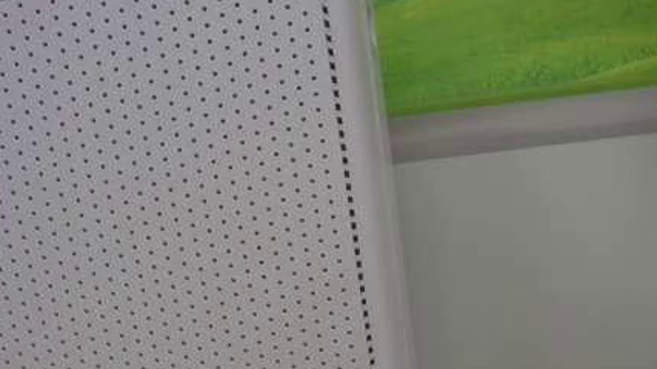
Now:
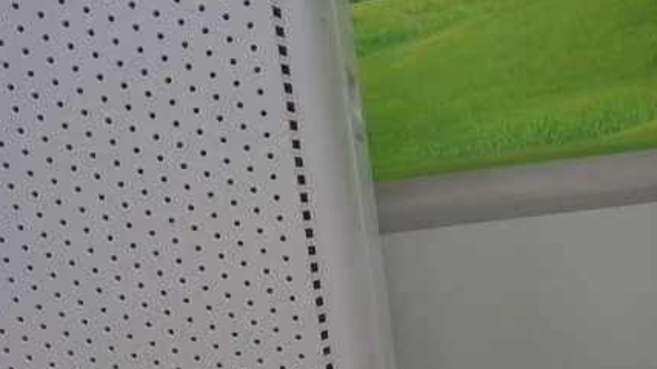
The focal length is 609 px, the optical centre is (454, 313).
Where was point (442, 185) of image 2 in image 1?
[444, 121]
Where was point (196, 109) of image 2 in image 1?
[254, 11]
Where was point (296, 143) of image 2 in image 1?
[328, 38]
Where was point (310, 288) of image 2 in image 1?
[338, 149]
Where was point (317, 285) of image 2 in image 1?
[343, 148]
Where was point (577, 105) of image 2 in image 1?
[561, 50]
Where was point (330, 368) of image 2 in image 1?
[352, 214]
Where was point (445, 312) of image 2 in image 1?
[446, 233]
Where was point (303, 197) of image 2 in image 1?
[334, 80]
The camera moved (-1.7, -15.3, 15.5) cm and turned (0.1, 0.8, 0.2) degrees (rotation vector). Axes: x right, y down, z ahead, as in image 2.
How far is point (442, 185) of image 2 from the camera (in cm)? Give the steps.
In image 1: (444, 121)
Lens distortion: small
Corrected for the turn = (444, 121) rotated by (-0.1, -0.8, -0.2) degrees = (435, 122)
Parallax in y = 122 − 185 = -63 px
Pixels from centre = 122 − 313 = -191 px
Depth = (focal length × move down − pixels from centre × move ahead) / parallax = (609 × (-15.3) − (-191) × 15.5) / (-63) = (-9317.7 − (-2960.5)) / (-63) = -6357.2 / (-63) = 100.9 cm
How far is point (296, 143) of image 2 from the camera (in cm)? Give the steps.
In image 1: (328, 38)
Lens distortion: small
Corrected for the turn = (328, 38) rotated by (-0.1, -0.8, -0.2) degrees = (318, 39)
Parallax in y = 39 − 143 = -104 px
Pixels from centre = 39 − 313 = -274 px
Depth = (focal length × move down − pixels from centre × move ahead) / parallax = (609 × (-15.3) − (-274) × 15.5) / (-104) = (-9317.7 − (-4247)) / (-104) = -5070.7 / (-104) = 48.8 cm
